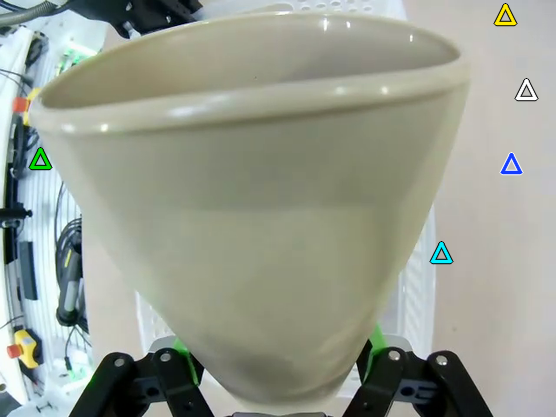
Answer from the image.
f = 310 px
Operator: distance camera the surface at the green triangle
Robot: 60.7 centimetres
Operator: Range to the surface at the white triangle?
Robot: 19.8 centimetres
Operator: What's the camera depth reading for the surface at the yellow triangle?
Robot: 19.9 centimetres
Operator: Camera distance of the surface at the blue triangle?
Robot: 20.6 centimetres
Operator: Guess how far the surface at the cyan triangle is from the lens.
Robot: 22.5 centimetres
